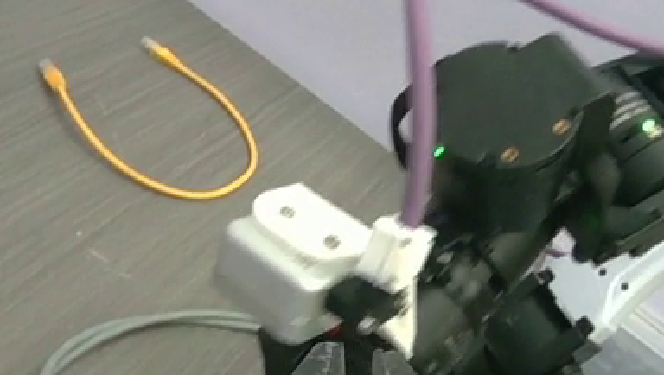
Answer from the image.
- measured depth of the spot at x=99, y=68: 75.0 centimeters
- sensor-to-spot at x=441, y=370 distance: 29.7 centimeters
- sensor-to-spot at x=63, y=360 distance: 50.6 centimeters
